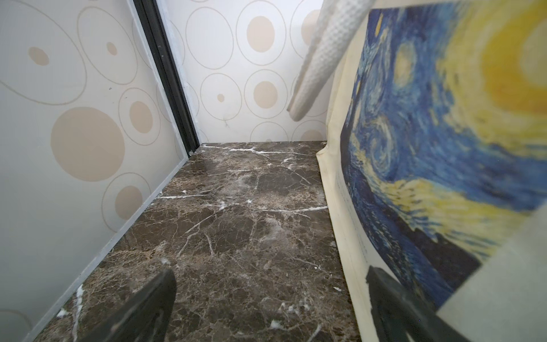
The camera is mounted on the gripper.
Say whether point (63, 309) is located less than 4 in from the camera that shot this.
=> No.
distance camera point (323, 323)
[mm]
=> 171 mm.
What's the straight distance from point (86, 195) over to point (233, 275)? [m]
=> 0.256 m.
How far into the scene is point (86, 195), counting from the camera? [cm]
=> 28.5 cm.
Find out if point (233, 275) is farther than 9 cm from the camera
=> Yes.
